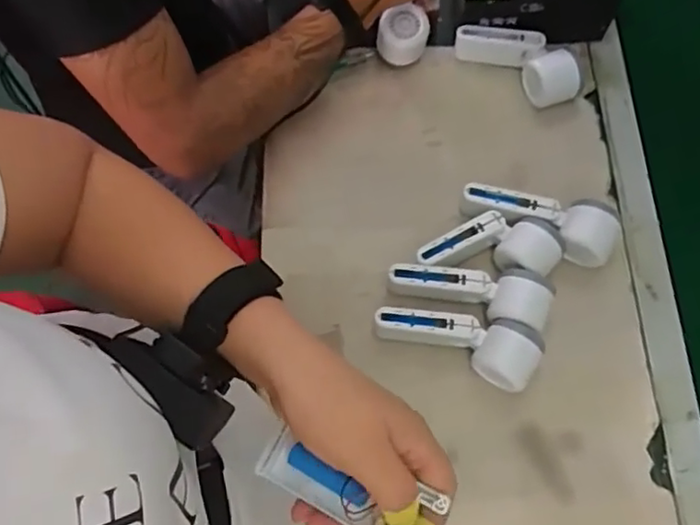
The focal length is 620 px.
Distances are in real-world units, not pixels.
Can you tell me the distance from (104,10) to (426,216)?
586mm

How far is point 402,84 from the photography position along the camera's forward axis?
0.747 metres

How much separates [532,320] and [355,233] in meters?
0.213

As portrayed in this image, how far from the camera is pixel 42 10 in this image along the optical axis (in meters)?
0.885

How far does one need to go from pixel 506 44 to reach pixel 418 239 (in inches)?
10.17

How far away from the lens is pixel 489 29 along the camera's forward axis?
2.388 ft

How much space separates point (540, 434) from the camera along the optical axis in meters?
0.615

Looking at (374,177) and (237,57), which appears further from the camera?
(374,177)

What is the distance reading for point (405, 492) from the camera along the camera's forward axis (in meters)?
0.303

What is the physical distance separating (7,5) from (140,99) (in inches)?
18.27

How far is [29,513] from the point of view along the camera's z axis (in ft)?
0.702

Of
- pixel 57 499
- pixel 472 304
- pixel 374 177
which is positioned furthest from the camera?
pixel 374 177

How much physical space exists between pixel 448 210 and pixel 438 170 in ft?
0.173

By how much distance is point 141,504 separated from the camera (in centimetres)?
24.4

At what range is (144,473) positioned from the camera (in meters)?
0.250

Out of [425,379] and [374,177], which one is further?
[374,177]

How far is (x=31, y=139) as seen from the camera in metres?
0.335

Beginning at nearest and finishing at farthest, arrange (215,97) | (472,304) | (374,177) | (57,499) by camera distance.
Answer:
(57,499), (215,97), (472,304), (374,177)

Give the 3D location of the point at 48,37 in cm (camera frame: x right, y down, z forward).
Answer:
(-45.0, -33.6, 92.3)

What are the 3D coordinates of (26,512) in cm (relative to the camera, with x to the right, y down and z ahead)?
(-11.2, 8.6, 21.4)

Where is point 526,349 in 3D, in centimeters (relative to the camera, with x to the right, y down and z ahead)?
(17.0, 8.4, 59.7)

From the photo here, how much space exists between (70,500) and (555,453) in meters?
0.499

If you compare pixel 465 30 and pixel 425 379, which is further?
pixel 465 30
